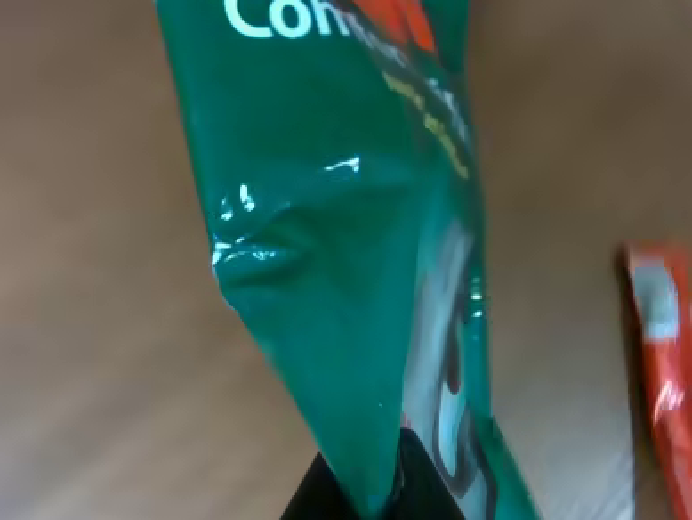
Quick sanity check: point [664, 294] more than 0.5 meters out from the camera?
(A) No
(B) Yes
(A) No
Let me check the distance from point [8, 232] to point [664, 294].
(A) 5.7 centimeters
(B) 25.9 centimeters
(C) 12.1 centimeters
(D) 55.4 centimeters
(B) 25.9 centimeters
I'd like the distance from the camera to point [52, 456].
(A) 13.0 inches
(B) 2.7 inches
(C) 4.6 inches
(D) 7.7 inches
(D) 7.7 inches
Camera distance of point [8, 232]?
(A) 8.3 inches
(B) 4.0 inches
(A) 8.3 inches
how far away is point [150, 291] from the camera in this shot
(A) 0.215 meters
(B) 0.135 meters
(A) 0.215 meters
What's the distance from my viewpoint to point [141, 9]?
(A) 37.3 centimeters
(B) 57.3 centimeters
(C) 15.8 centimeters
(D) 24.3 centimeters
(D) 24.3 centimeters
